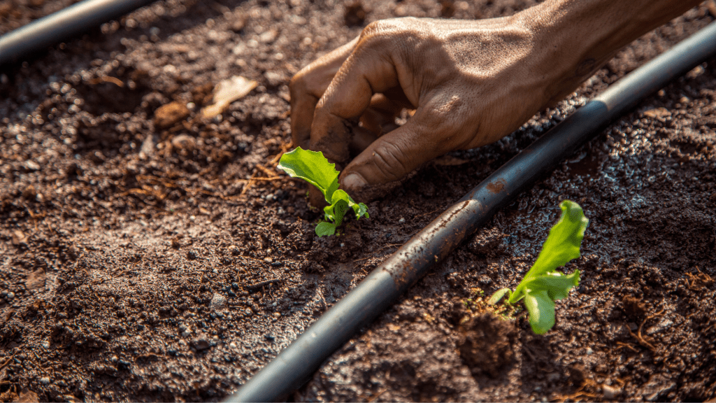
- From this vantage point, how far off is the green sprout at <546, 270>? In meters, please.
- 0.196 m.
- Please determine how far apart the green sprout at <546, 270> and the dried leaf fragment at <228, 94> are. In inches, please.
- 9.7 in.
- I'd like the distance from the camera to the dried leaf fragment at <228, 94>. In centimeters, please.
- 33.2 cm.
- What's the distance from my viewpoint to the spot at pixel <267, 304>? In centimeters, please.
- 22.3 cm.
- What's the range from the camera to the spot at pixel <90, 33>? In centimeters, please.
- 37.3 cm.
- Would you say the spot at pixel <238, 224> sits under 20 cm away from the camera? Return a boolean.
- False
